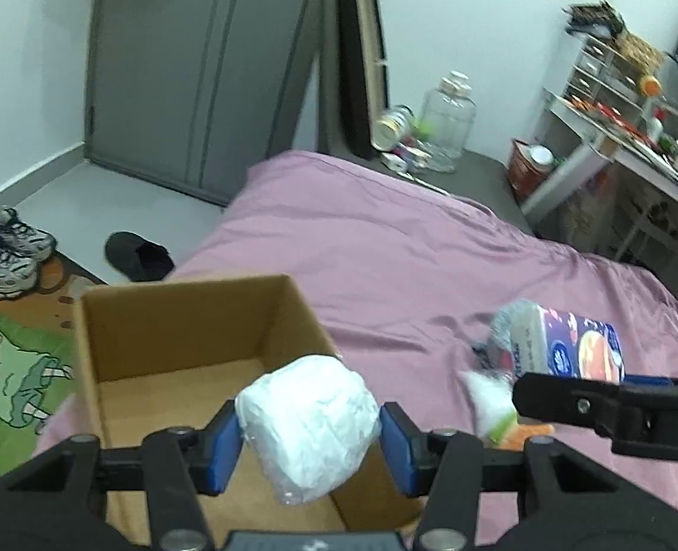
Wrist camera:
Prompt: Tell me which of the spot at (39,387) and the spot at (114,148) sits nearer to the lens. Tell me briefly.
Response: The spot at (39,387), by the look of it.

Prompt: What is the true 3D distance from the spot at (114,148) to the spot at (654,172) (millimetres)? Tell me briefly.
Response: 1595 mm or so.

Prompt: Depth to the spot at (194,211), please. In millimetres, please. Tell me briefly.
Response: 1369 mm from the camera.

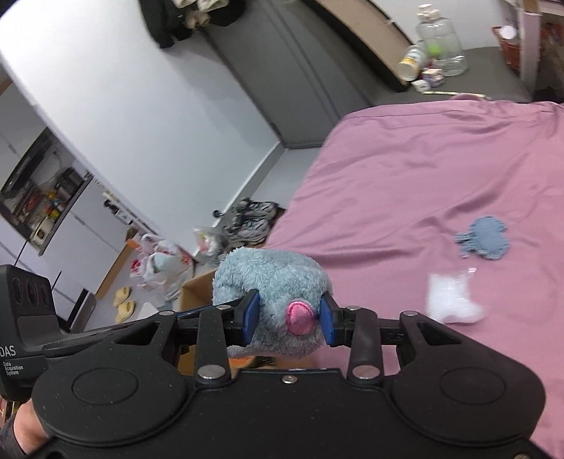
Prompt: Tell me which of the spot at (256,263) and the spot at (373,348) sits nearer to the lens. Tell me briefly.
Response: The spot at (373,348), by the look of it.

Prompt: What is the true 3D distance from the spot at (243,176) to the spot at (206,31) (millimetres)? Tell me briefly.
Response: 913 mm or so.

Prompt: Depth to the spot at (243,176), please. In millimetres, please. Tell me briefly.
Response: 1521 mm from the camera.

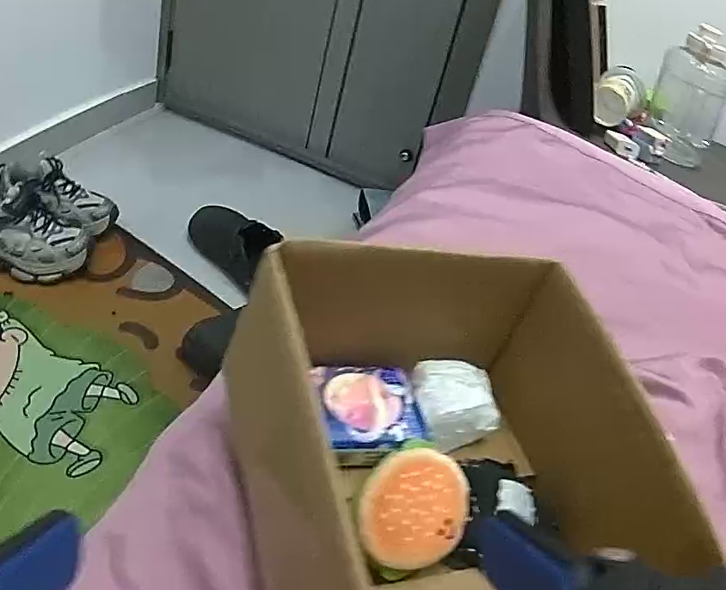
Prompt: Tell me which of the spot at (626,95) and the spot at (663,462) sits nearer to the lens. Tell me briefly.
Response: The spot at (663,462), by the look of it.

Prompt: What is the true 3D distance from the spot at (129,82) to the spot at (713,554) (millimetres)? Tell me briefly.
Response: 1577 mm or so.

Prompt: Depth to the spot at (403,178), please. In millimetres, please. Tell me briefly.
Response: 1440 mm from the camera.

